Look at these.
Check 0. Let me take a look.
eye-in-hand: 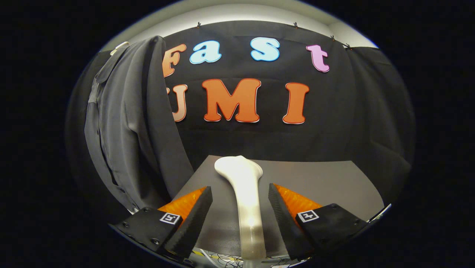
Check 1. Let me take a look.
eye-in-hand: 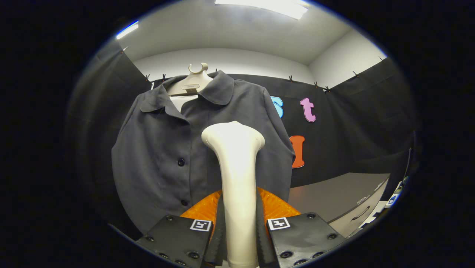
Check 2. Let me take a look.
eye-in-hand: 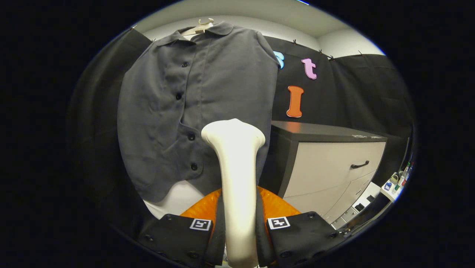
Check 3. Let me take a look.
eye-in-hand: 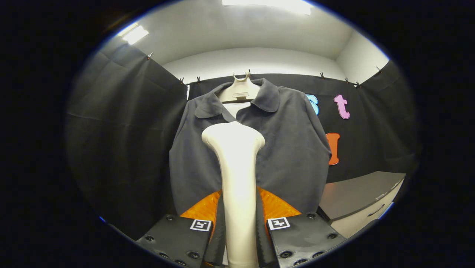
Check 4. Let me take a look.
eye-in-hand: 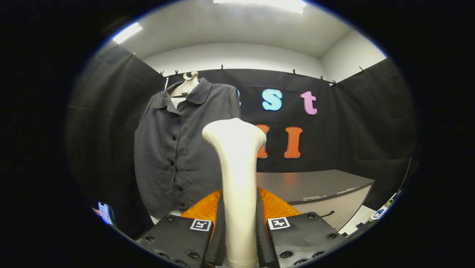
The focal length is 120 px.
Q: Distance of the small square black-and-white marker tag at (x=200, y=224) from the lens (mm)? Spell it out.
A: fifty-nine millimetres
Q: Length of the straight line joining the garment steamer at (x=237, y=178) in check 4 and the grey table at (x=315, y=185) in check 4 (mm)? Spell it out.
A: three hundred ninety-six millimetres
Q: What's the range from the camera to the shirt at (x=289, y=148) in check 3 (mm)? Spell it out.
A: two hundred eighty-seven millimetres
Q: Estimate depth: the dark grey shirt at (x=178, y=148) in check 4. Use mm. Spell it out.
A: three hundred seventy-eight millimetres
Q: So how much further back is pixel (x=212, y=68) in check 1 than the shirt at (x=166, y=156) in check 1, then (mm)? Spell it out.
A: one thousand three hundred twenty-six millimetres
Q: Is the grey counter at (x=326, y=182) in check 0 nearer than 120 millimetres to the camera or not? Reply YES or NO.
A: NO
